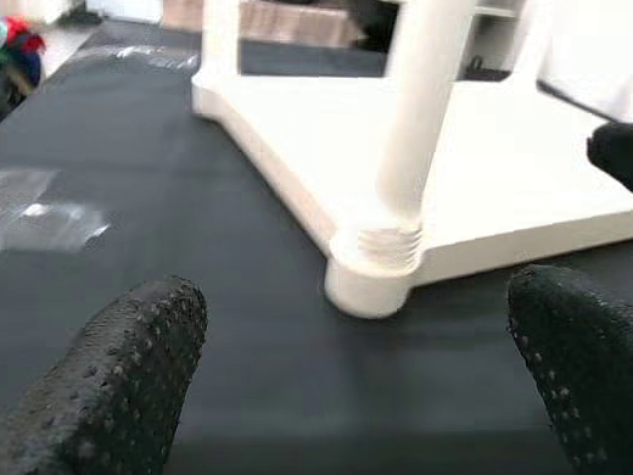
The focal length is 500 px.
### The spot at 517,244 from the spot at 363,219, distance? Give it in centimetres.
About 12.4 cm apart.

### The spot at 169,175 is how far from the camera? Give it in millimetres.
366 mm, roughly.

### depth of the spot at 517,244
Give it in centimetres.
It's 31.6 cm away.

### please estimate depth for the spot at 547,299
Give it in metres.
I'd estimate 0.087 m.

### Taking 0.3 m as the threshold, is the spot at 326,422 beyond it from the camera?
no

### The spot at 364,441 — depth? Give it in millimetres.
200 mm from the camera.

